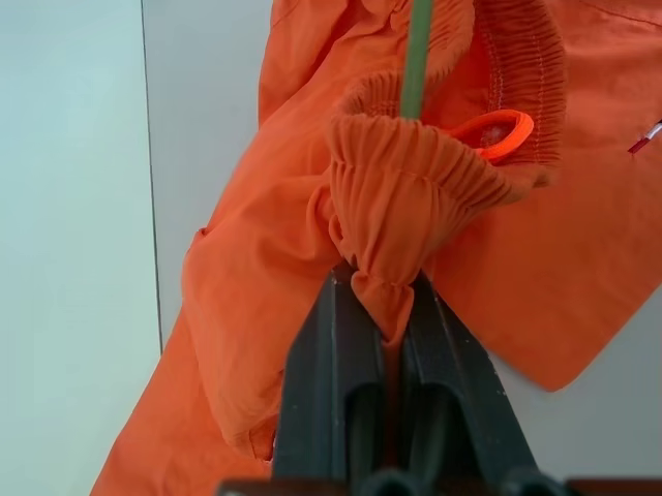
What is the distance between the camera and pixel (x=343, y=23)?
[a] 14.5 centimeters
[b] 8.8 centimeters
[a]
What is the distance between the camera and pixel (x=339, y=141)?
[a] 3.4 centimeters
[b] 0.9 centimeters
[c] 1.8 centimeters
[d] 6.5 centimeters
[d]
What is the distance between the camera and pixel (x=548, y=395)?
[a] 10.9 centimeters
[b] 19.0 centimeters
[b]
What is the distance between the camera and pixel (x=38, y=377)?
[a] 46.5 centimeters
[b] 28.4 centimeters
[b]
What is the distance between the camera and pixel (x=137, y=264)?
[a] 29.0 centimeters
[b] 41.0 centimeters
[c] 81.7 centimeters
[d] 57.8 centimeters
[a]
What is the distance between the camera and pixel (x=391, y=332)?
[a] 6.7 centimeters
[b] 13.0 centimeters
[a]
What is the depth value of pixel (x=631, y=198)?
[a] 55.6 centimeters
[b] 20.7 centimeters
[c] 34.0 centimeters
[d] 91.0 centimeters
[b]
